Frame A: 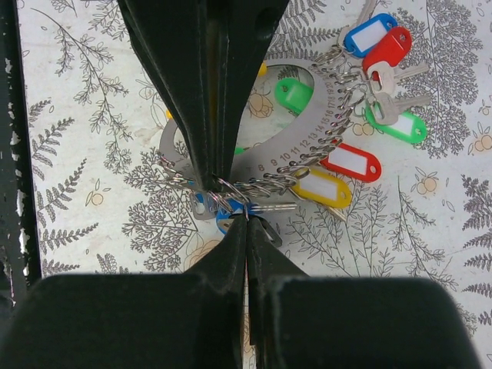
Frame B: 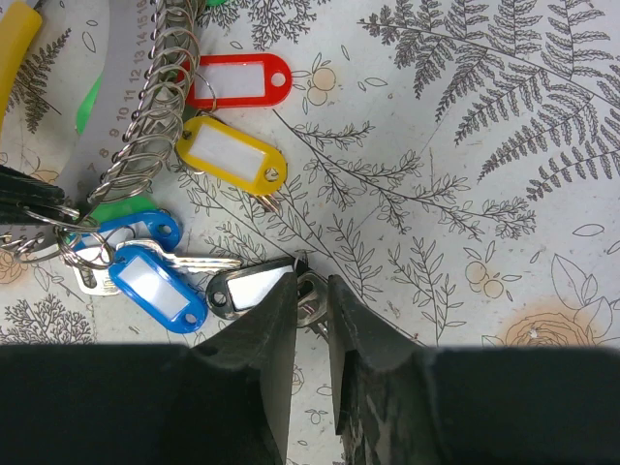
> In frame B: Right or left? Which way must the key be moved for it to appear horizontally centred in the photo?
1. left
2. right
2
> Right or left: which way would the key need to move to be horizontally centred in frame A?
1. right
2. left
2
